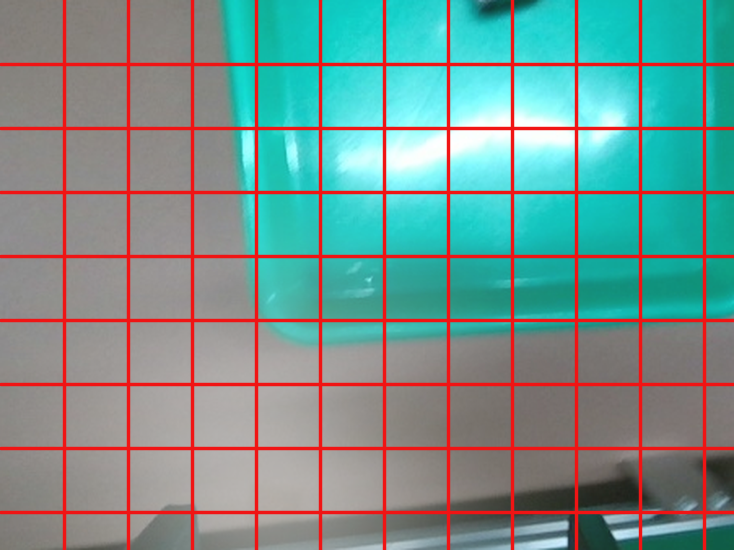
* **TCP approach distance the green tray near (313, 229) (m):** 0.17
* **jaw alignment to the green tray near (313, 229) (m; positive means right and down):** [-0.05, -0.08]
